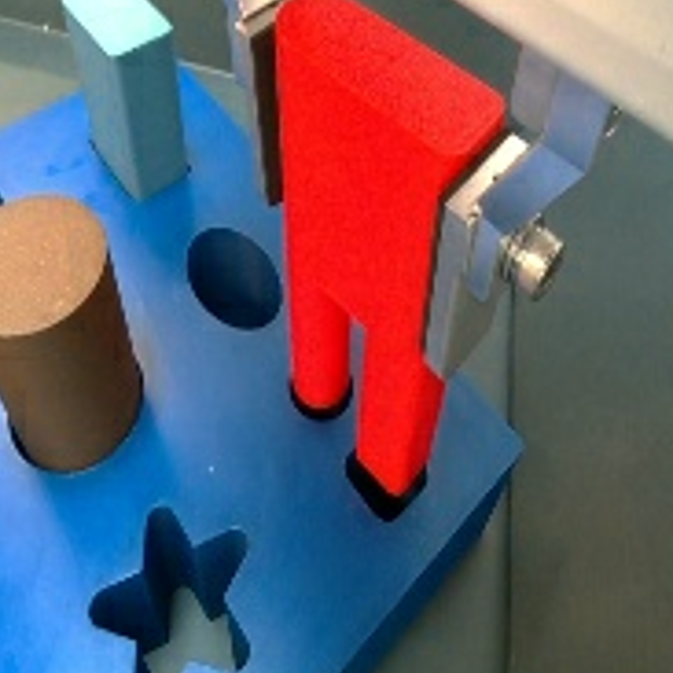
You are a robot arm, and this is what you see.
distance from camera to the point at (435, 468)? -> It's about 0.190 metres away.
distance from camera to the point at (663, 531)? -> It's about 0.183 metres away.
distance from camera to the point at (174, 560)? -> It's about 0.198 metres away.
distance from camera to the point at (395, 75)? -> It's about 0.115 metres away.
